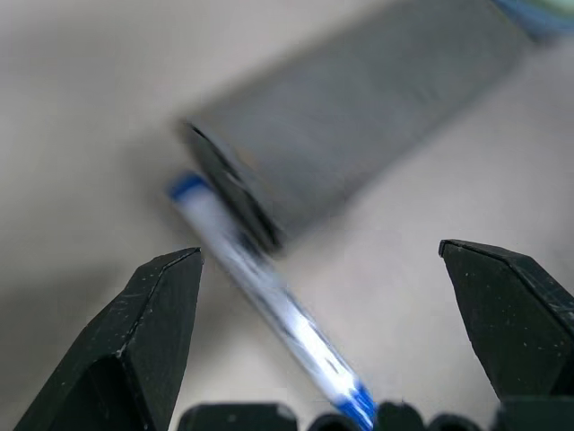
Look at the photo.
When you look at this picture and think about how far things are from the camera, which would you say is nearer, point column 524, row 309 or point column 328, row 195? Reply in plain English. That would be point column 524, row 309.
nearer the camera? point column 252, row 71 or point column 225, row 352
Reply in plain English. Point column 225, row 352 is nearer the lens.
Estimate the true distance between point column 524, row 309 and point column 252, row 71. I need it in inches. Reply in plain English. Around 5.2 inches, point to point.
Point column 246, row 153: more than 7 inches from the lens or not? nope
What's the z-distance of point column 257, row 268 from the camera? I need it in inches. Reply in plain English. Close to 5.3 inches.
